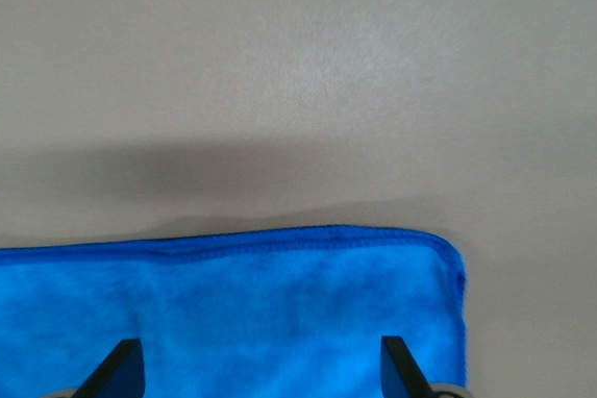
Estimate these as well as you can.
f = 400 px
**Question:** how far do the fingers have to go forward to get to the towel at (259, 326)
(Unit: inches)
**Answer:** 2.4 inches.

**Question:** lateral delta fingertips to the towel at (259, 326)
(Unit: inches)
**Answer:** Left: 0.2 inches.

